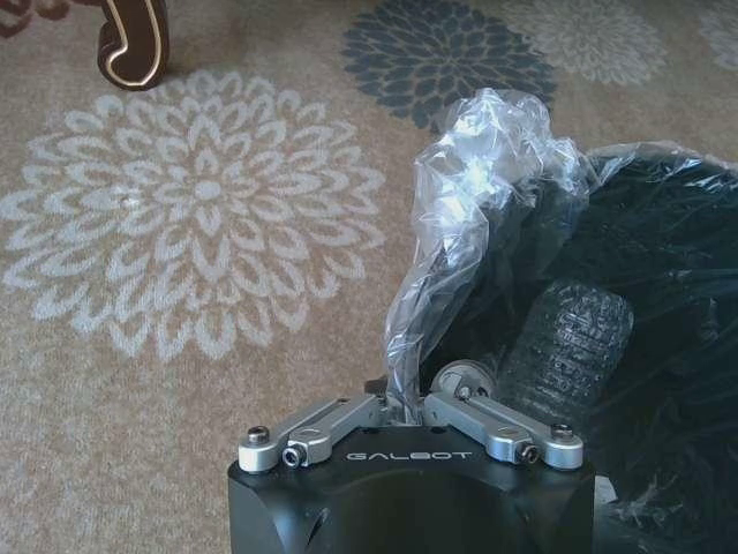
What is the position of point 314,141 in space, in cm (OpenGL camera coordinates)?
(-8.0, 19.9, -63.5)

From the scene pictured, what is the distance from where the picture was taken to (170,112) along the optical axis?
2.026 ft

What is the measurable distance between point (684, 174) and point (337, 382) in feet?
1.185

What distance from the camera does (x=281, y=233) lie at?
0.553 m

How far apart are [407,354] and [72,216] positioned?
511 mm

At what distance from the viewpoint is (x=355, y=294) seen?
0.529 metres

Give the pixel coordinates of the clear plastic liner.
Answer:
[483, 185]

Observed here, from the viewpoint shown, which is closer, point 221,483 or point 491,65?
point 221,483

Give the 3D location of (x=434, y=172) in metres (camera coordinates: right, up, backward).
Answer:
(0.026, 0.046, -0.189)

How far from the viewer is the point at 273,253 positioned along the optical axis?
538 mm

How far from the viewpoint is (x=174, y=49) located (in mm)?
680

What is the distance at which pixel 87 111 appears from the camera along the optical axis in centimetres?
59.6

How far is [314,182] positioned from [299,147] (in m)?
0.066

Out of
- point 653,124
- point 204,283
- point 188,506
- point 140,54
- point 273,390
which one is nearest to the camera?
point 188,506

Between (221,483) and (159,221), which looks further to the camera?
(159,221)

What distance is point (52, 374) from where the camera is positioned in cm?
43.4

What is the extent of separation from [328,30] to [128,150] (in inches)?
15.58

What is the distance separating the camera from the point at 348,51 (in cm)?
74.4
